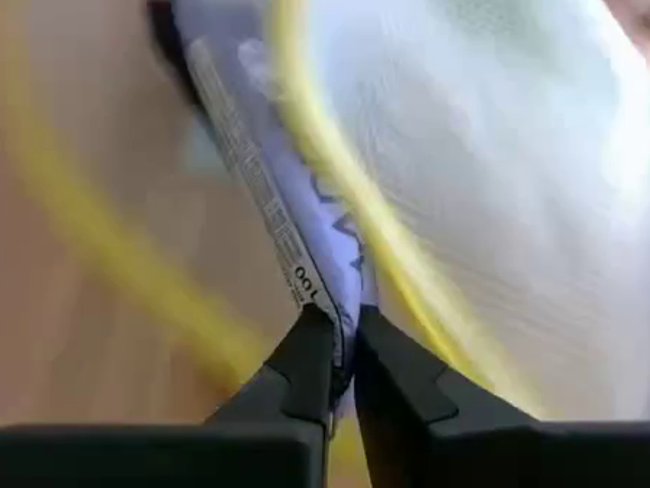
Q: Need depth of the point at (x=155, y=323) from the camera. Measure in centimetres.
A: About 17.2 cm.
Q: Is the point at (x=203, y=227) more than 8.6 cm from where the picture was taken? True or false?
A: true
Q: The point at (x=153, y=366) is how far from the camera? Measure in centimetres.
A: 16.8 cm from the camera.
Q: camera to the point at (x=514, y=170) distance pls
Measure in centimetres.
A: That's 19.0 cm.
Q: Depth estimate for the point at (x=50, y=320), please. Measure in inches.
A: Approximately 6.4 in.
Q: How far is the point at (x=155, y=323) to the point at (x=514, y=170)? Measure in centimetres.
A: approx 15.1 cm
